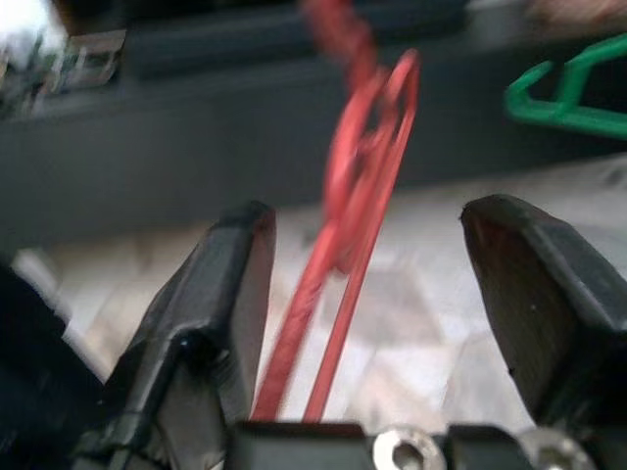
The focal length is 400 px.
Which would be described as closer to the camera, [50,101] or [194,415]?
[194,415]

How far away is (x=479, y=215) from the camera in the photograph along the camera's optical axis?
86mm

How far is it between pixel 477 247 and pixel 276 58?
0.862 m

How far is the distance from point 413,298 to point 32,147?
0.916 meters

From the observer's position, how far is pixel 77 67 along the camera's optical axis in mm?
893

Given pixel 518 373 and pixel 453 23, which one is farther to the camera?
pixel 453 23

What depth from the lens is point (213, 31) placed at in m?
0.827

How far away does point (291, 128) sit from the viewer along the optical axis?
0.860m

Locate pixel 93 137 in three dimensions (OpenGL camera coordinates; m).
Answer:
(-0.465, 0.204, -0.833)

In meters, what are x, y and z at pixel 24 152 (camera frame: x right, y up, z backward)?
(-0.613, 0.174, -0.834)

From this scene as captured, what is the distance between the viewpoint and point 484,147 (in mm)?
875

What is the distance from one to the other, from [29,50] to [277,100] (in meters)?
0.633

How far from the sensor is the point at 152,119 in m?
0.826

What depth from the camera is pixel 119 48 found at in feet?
3.069

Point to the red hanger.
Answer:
(338, 255)

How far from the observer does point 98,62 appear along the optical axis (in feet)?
2.975

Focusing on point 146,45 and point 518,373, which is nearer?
point 518,373
